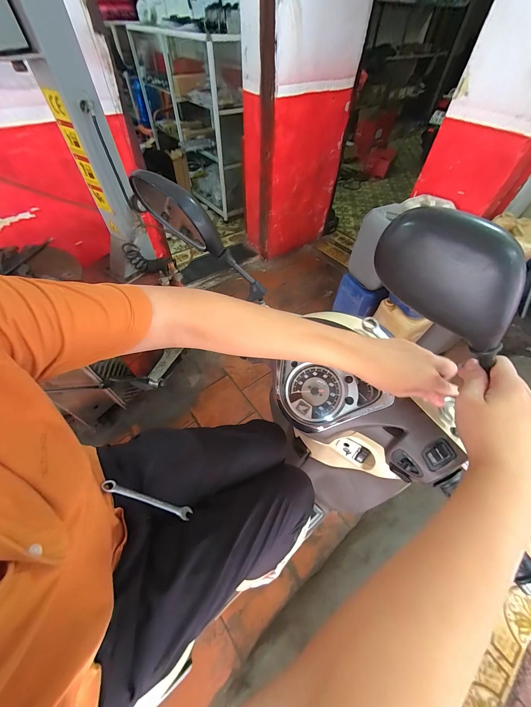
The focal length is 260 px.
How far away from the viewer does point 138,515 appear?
1.317 ft

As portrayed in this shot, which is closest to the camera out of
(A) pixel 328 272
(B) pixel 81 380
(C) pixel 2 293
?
(C) pixel 2 293

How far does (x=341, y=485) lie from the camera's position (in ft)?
2.38

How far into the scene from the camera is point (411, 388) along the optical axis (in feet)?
1.03

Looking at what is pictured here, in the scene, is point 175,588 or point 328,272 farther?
point 328,272

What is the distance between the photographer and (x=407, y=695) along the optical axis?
13.4 cm

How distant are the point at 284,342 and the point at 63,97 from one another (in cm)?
128.5

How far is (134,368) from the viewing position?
1.29 m

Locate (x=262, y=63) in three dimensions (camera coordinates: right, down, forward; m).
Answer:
(-0.012, -1.698, 1.512)

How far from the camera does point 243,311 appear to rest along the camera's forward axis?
304 mm

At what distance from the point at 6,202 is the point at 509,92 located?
94.54 inches

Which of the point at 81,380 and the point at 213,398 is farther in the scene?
the point at 213,398

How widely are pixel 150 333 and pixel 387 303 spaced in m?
1.53

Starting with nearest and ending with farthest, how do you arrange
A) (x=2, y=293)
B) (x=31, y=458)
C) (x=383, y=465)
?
(x=2, y=293), (x=31, y=458), (x=383, y=465)

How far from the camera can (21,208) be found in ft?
4.22

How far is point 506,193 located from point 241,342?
204.0cm

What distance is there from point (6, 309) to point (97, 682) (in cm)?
42.7

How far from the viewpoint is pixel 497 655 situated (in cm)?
90.0

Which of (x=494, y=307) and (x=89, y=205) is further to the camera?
(x=89, y=205)

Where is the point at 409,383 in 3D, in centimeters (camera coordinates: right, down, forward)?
(17.6, 3.7, 30.9)

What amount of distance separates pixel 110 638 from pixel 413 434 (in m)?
0.45

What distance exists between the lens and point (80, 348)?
0.24 meters

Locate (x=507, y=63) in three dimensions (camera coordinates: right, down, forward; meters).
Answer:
(1.071, -1.276, 1.123)
